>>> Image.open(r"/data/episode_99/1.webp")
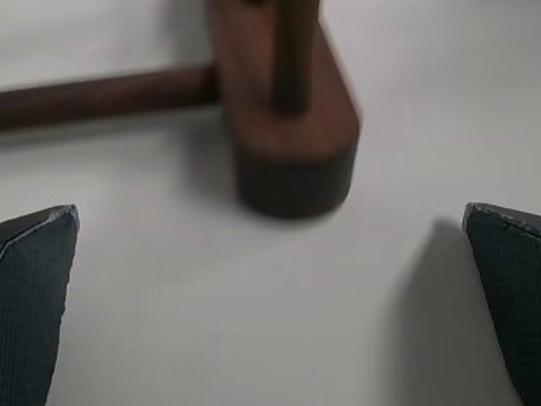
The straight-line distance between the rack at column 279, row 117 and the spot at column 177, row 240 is 0.030 m.
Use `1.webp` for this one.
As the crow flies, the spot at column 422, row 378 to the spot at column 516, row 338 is 0.016 m.
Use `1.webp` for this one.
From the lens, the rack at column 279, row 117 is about 0.106 m away.
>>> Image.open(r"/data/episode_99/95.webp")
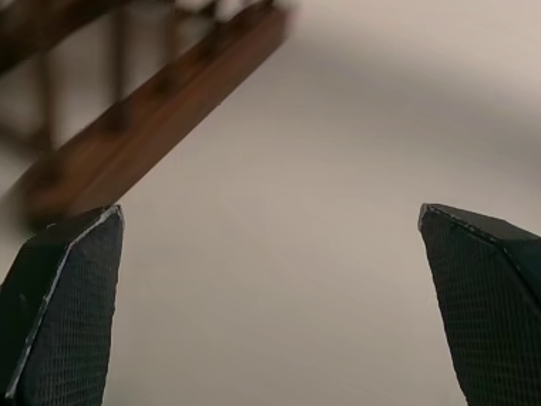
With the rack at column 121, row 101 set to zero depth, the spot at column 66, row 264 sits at -0.142 m.
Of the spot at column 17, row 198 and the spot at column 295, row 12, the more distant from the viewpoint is the spot at column 295, row 12.
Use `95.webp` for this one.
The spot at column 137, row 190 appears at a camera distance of 0.222 m.
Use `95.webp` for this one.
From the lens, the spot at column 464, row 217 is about 0.095 m away.
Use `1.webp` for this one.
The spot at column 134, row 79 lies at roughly 0.119 m from the camera.
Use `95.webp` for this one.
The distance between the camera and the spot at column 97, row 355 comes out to 0.084 m.
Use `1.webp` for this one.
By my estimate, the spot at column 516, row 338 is 0.090 m from the camera.
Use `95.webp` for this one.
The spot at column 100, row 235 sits 0.089 m from the camera.
